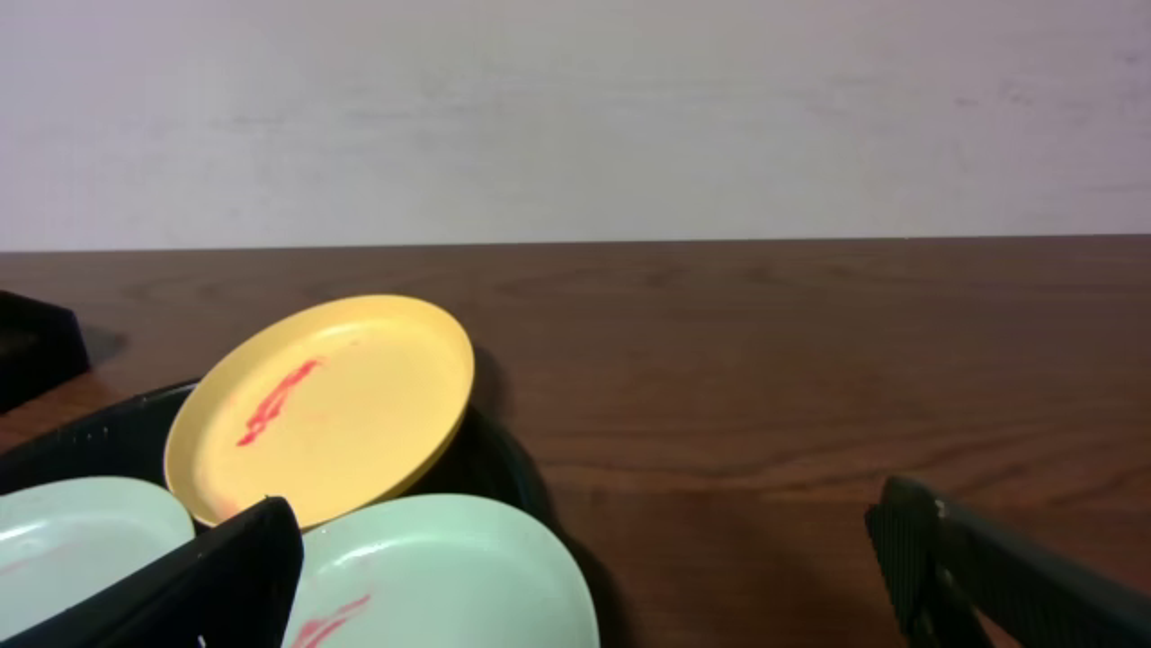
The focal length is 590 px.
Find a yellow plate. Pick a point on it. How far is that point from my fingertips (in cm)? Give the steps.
Where the fingertips would meet: at (569, 536), depth ≈ 9.5 cm
Yellow plate: at (324, 405), depth ≈ 36.0 cm
Forward = object depth - fingertip depth = 36.0 - 9.5 = 26.5 cm
Right of the fingertips ≈ -15.2 cm
Down from the fingertips ≈ 1.7 cm
Total distance = sqrt(forward^2 + right^2 + down^2) = sqrt(26.5^2 + (-15.2)^2 + 1.7^2) = 30.6 cm
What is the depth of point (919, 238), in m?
0.580
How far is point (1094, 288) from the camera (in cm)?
46.9
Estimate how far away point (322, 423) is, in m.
0.349
